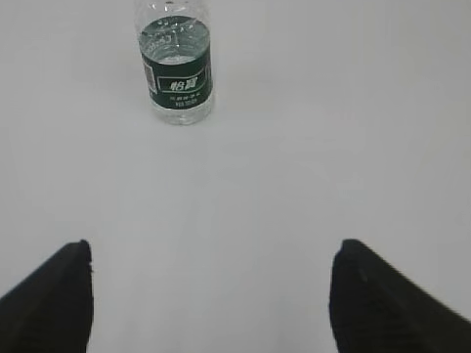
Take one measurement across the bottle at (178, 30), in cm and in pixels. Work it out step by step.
Physical span ≈ 5.7 cm
Opposite edges: (136, 35), (207, 27)
Apparent span = √((207 − 136)² + (35 − 27)²) = 71 px
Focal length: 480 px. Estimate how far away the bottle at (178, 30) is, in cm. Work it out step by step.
Distance = focal length × physical span / apparent span = 480 × 5.7 / 71 = 38.5 cm
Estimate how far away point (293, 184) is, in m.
0.403
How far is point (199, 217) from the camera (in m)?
0.384
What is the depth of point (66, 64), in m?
0.492
